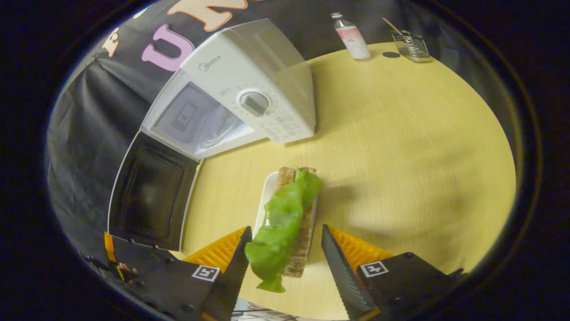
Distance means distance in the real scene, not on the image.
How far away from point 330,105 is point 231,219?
0.340 metres

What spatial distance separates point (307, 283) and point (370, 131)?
0.284 metres

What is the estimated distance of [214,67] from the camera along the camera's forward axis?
14.7 cm

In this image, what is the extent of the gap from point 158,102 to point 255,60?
0.797ft

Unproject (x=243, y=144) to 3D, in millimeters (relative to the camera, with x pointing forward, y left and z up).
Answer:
(390, 105, 46)

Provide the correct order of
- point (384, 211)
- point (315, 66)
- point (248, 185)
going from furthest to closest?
point (315, 66)
point (248, 185)
point (384, 211)

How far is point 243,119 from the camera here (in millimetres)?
243

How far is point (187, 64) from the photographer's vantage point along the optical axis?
0.135 meters

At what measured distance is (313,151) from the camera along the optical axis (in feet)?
0.895

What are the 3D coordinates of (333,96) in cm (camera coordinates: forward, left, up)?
(30.8, -10.5, 15.6)

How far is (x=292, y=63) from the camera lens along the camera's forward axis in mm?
271

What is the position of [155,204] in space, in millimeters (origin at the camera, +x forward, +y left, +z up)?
(320, 364, -137)

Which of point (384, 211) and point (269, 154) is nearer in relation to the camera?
point (384, 211)

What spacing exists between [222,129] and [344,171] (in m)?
0.352

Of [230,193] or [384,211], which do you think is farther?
[230,193]

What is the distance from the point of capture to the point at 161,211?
331mm

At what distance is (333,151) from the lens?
0.251m

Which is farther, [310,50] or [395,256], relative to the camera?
[310,50]

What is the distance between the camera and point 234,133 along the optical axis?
379 millimetres

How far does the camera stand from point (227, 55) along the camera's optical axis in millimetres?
134

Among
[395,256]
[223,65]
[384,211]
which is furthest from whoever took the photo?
[384,211]

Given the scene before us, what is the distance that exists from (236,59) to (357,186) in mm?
240

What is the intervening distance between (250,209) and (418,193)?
0.283 meters
